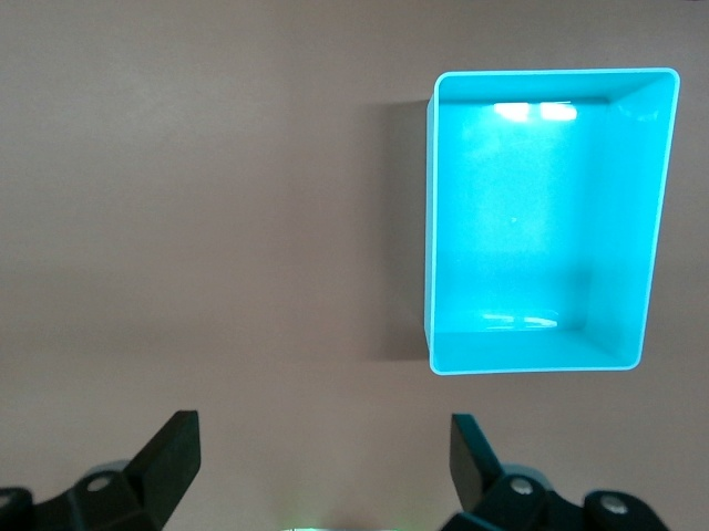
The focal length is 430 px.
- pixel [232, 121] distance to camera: 518 millimetres
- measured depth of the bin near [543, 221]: 549 millimetres
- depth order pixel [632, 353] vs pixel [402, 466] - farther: Pixel [402, 466]
